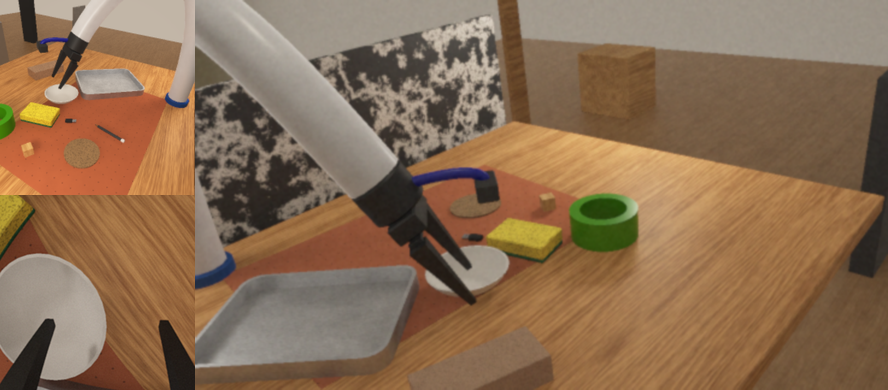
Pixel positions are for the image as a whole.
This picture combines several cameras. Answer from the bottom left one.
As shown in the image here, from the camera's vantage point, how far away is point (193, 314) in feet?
0.532

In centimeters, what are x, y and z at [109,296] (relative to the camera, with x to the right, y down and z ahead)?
(1.2, 0.4, 16.8)

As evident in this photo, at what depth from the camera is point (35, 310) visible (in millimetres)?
173

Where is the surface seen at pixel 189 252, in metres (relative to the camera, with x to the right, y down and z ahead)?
(0.096, -0.041, 0.156)

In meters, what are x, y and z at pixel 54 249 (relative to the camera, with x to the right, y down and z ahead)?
(-0.045, -0.043, 0.169)

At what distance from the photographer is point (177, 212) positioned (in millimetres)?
152

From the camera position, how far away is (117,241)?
16.2 cm

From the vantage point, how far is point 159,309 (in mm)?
165

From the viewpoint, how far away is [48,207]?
165mm

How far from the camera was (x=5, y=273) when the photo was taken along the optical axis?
5.80 inches

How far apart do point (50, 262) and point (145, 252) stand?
92mm

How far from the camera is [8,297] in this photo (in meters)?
0.164

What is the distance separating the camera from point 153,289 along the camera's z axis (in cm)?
16.4
